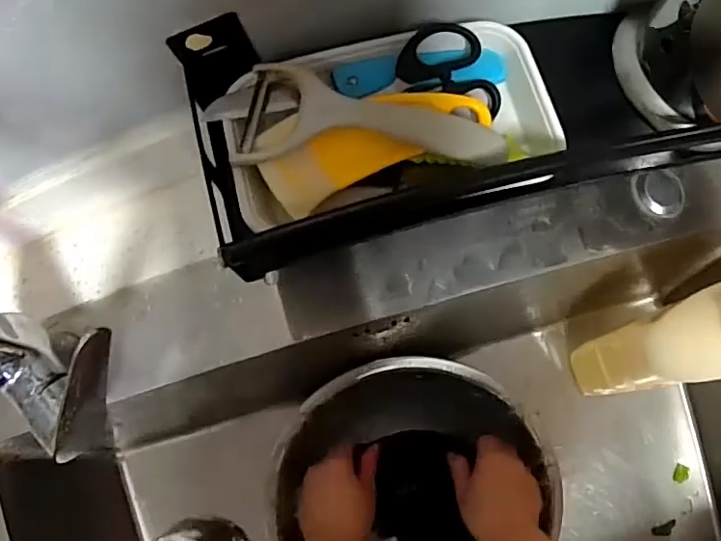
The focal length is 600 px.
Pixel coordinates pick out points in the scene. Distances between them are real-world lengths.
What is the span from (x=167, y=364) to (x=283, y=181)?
0.511 feet

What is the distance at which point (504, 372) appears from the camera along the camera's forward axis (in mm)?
585

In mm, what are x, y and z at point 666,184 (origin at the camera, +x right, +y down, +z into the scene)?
(226, -72, 403)

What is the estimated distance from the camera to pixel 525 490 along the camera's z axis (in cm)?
45.8

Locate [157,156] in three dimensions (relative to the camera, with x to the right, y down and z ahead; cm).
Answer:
(-13.6, -8.0, 38.1)

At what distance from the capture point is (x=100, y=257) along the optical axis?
1.351 ft

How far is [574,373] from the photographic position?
57.8 cm

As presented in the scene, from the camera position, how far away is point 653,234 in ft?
1.284

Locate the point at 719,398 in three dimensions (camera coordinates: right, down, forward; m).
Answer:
(0.375, 0.120, 0.529)

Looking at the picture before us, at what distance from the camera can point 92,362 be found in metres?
0.286

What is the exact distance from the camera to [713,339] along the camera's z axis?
14.02 inches

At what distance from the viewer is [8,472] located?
399 mm

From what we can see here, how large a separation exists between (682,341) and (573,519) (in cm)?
28.2

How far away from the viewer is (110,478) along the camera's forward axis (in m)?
0.559
